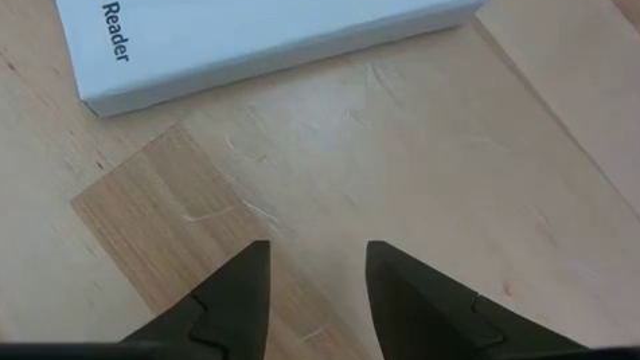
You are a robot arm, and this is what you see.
Prompt: Pixel x=132, y=254 closer than 6 centimetres to the lens? Yes or no?
Response: No

Prompt: Along the optical axis, what's the offset from pixel x=117, y=273 to pixel x=519, y=98? Use cm. Answer in a sentence.
Response: The distance from the camera to pixel x=519, y=98 exceeds that to pixel x=117, y=273 by 3.1 centimetres.

Prompt: Would you say pixel x=382, y=176 or pixel x=608, y=34 is farther from the camera? Answer in a sentence.
Response: Of pixel x=382, y=176 and pixel x=608, y=34, the camera is farther from pixel x=608, y=34.

Prompt: Guess how far pixel x=90, y=164 is from the lens. Use cm. Tell me briefly.
Response: The camera's distance to pixel x=90, y=164 comes out to 11.0 centimetres.

Prompt: What's the depth of pixel x=229, y=308 in this frame? Use cm. Tell me briefly.
Response: Pixel x=229, y=308 appears at a camera distance of 6.8 centimetres.

Prompt: Using depth, how far is pixel x=382, y=176 from pixel x=229, y=308? Use cm. Tell me briefly.
Response: distance from pixel x=382, y=176 to pixel x=229, y=308 is roughly 7.0 centimetres

